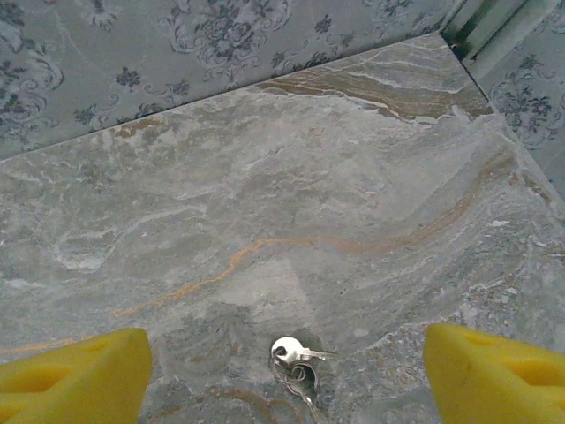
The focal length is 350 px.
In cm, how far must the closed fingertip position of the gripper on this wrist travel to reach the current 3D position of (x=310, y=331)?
7.3

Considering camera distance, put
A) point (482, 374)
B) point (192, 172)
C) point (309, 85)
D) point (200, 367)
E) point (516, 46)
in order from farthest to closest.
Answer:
point (516, 46) > point (309, 85) > point (192, 172) > point (200, 367) > point (482, 374)

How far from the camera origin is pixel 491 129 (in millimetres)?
221

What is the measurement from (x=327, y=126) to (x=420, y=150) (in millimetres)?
58

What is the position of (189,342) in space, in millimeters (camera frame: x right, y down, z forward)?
(-42, 57, 151)

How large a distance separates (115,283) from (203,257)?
0.040 m

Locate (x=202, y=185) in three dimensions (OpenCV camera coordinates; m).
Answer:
(-0.041, -0.013, 0.175)

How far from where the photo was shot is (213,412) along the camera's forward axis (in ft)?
0.474

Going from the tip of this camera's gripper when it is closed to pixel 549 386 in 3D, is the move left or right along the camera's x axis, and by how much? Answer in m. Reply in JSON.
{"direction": "right", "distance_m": 0.046}

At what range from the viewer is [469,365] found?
7.3 cm

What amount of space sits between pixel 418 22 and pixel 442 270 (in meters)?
0.181

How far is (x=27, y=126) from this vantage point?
167mm

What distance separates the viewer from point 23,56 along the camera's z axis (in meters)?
0.136

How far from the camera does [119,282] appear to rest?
6.07 inches

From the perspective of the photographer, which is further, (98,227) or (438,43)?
(438,43)

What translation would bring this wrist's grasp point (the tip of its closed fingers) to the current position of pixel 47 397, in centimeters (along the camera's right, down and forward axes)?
(-4.2, -0.3, -3.4)

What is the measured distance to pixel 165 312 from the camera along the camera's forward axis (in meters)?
0.154

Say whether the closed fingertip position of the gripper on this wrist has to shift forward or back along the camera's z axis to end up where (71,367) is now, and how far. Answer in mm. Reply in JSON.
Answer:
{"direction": "back", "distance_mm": 23}

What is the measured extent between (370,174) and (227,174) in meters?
0.080

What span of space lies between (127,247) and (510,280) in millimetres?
201

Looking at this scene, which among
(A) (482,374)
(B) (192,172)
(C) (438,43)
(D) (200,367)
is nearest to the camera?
(A) (482,374)

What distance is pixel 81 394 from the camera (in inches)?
2.55

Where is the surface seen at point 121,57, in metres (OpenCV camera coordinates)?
(-0.075, -0.071, 0.158)

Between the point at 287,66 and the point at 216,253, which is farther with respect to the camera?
the point at 287,66

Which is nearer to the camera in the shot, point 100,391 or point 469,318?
point 100,391

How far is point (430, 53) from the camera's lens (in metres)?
0.233

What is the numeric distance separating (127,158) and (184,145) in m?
0.029
